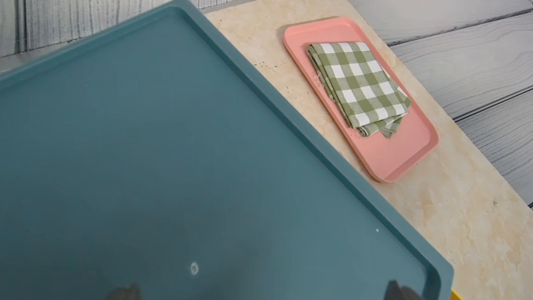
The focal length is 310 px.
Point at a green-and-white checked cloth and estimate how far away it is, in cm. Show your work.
Pixel: (373, 102)
Edges: (325, 43), (395, 131)
Size in pixels = sqrt((395 - 325)^2 + (131 - 43)^2) = 112 px
True size: about 19.2 cm
Distance from the camera = focal length * true size / size in pixels = 310 * 19.2 / 112 = 53.1 cm
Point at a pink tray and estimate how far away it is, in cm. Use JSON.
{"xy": [388, 155], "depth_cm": 51.4}
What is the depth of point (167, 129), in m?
0.139
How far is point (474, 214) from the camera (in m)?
0.543
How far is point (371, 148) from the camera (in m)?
0.505
